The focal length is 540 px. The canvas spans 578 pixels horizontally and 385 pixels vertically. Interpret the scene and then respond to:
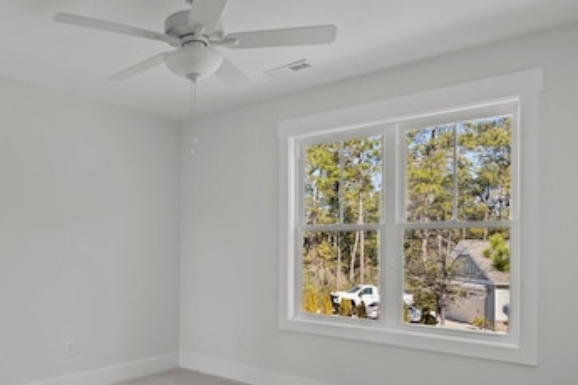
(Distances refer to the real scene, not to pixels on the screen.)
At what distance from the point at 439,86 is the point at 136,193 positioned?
8.76 ft

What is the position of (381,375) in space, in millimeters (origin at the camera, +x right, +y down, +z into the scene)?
(655, 1345, 4048)

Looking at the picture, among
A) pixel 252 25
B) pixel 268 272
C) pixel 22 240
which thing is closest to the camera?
pixel 252 25

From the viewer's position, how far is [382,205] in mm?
4292

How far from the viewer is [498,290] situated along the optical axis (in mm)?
3768

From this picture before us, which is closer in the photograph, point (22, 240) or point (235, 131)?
point (22, 240)

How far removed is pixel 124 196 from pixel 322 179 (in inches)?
69.5

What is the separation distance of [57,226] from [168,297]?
1413 mm

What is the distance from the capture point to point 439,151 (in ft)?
13.4

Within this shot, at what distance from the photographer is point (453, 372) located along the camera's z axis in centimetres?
376

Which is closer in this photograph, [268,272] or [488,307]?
[488,307]

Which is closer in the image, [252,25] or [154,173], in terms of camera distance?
[252,25]

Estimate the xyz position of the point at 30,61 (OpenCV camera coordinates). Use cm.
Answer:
(-177, -91, 359)

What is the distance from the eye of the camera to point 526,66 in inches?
145

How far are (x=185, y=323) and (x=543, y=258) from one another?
3.16 meters

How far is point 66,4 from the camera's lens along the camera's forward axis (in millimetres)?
2828

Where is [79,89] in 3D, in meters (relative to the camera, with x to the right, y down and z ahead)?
(-1.70, -0.84, 4.27)

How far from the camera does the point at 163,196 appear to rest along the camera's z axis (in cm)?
521

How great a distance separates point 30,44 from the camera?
331 cm

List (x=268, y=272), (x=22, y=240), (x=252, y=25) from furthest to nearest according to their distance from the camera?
1. (x=268, y=272)
2. (x=22, y=240)
3. (x=252, y=25)

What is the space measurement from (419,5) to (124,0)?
62.0 inches

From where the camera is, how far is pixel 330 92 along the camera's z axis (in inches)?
176

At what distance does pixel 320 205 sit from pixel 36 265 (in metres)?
2.36
